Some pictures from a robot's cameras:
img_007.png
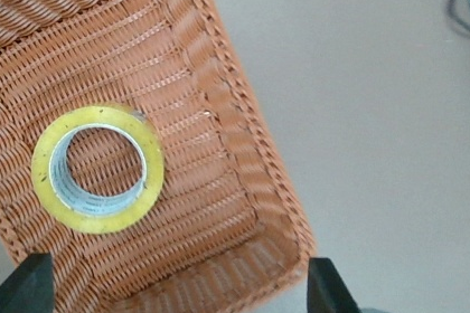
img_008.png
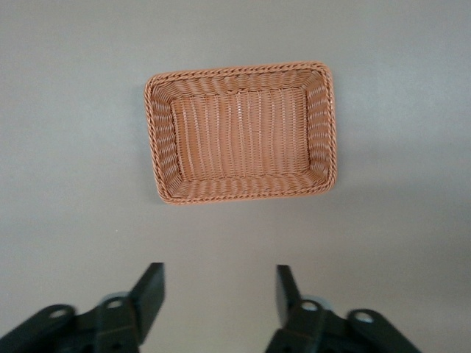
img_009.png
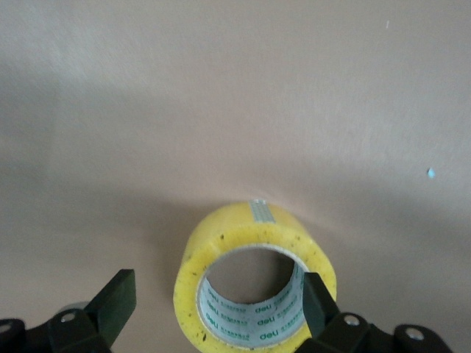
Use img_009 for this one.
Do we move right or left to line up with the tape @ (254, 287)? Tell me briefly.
The tape @ (254, 287)? right.
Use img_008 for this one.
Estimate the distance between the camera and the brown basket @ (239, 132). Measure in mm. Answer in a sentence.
It's 584 mm away.
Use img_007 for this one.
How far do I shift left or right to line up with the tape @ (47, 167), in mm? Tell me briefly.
About 128 mm left, I think.
